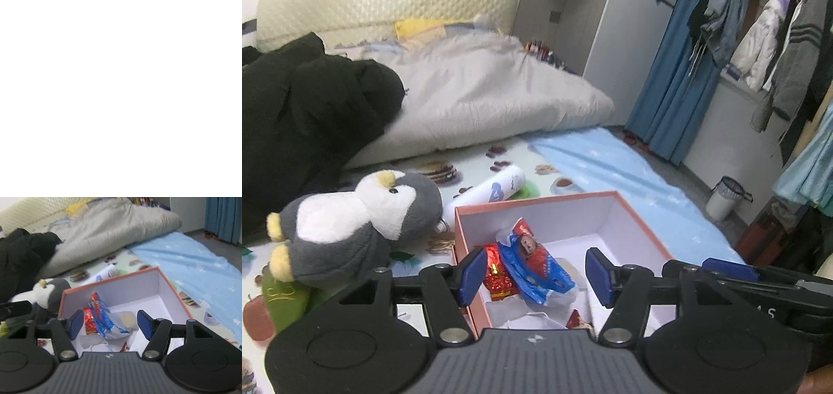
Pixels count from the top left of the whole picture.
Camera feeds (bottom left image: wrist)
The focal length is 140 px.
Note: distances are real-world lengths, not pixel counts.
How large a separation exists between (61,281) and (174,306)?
1.284 ft

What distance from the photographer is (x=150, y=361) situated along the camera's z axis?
5.8cm

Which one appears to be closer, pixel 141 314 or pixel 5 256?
pixel 141 314

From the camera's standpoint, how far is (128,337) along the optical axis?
388 mm

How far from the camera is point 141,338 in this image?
0.349 meters

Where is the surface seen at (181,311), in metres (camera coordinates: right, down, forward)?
(0.144, 0.041, 0.323)

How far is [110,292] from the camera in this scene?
447 millimetres

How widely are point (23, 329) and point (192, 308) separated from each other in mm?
449

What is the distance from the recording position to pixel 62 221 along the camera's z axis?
1202 millimetres

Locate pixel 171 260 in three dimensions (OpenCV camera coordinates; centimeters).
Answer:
(22.9, -15.4, 60.5)

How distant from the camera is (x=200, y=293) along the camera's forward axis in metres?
0.449

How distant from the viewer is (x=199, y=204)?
1517 millimetres

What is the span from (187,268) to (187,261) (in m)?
0.042

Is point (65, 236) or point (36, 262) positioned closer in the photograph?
point (36, 262)

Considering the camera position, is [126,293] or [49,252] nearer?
[126,293]

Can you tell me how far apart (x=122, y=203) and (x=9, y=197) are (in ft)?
5.096

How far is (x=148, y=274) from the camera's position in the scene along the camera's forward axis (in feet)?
1.397

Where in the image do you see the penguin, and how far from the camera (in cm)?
[46,292], 44.9 cm
